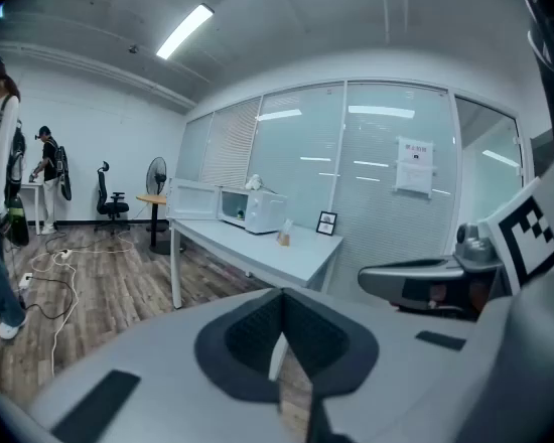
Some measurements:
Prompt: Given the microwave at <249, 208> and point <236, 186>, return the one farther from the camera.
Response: point <236, 186>

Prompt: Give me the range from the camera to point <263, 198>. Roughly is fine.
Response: 0.8 meters

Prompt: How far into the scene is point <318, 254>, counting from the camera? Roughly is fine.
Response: 0.7 meters

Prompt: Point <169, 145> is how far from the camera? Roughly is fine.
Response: 2.7 meters

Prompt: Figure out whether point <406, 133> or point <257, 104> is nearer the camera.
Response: point <406, 133>

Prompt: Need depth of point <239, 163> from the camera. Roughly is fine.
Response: 1.9 meters

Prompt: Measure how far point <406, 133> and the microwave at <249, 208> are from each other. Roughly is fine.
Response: 1.5 meters

